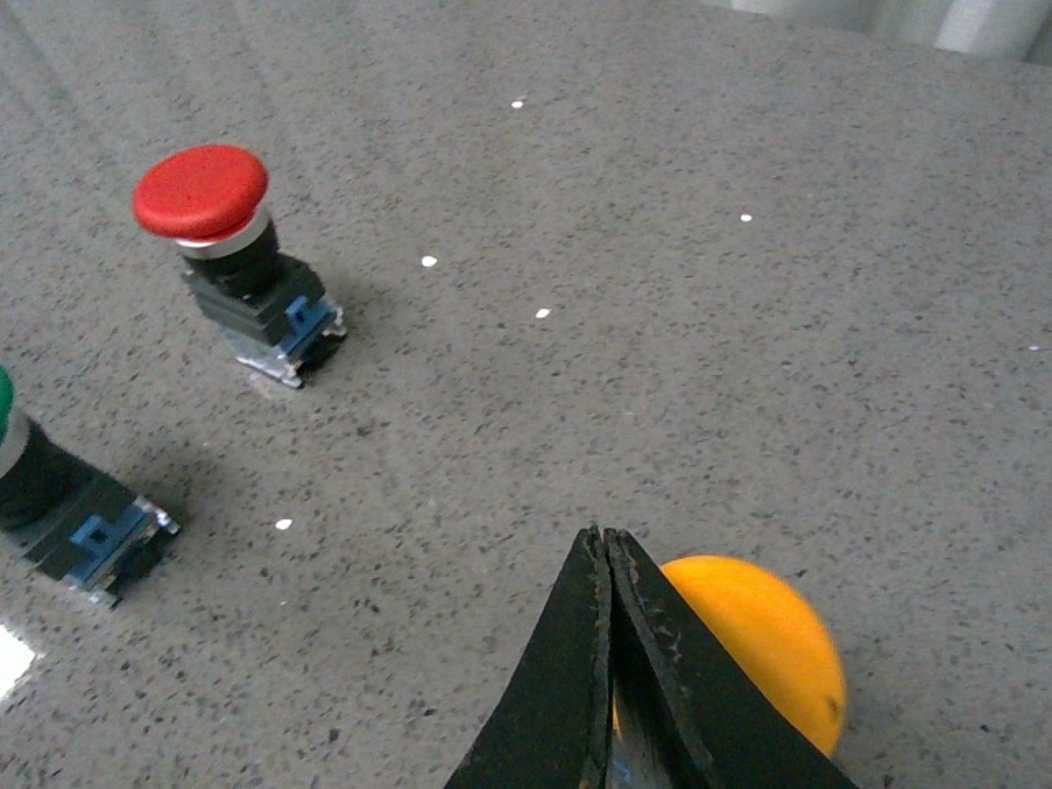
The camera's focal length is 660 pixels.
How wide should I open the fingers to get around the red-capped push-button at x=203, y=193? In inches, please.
1.4 inches.

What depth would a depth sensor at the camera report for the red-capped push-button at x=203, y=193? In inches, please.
7.1 inches.

